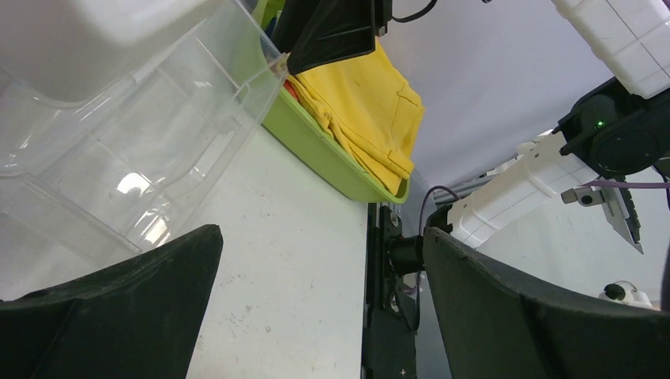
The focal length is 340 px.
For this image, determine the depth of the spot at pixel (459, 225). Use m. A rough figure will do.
0.51
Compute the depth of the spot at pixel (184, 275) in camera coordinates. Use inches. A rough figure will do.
4
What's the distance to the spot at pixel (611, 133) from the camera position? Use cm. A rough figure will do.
35
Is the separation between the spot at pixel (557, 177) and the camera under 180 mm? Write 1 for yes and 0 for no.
0
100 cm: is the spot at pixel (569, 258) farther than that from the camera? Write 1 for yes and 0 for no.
1
